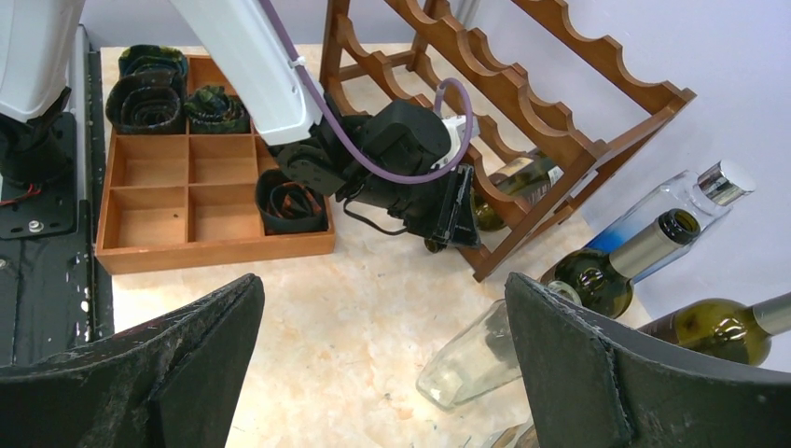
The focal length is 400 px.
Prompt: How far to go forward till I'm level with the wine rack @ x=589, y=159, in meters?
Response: 0.213

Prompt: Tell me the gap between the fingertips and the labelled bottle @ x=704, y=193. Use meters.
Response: 0.329

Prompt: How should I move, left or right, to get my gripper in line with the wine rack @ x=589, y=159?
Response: right

